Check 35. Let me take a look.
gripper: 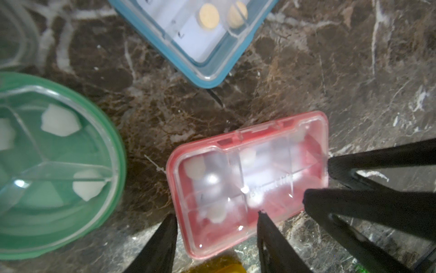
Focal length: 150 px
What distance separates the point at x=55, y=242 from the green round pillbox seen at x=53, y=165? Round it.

Roughly 3 cm

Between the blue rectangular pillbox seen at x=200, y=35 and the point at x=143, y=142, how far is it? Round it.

Roughly 7 cm

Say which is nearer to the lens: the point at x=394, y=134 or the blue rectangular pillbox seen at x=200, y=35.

The blue rectangular pillbox seen at x=200, y=35

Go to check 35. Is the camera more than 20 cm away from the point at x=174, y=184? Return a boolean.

False

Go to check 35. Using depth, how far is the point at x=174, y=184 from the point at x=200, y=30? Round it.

Roughly 8 cm

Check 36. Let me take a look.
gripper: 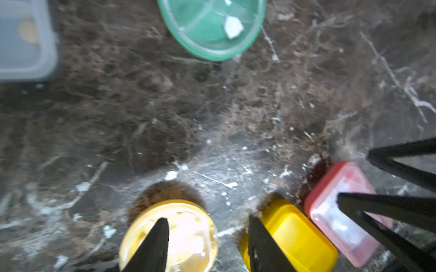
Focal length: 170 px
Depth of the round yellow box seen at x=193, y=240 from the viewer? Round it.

Roughly 14 cm

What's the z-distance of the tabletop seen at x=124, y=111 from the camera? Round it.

Roughly 12 cm

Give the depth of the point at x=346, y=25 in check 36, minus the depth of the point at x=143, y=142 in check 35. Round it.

8 cm

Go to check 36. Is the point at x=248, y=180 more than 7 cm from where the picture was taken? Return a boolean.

True

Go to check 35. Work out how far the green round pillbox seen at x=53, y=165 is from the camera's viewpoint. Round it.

Roughly 8 cm

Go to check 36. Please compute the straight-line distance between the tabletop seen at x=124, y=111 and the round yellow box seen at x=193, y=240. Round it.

Roughly 11 cm

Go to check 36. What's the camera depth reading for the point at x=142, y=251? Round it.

Roughly 7 cm

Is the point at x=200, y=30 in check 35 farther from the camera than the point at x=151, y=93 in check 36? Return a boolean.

False

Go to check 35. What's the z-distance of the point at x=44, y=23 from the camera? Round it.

Roughly 7 cm

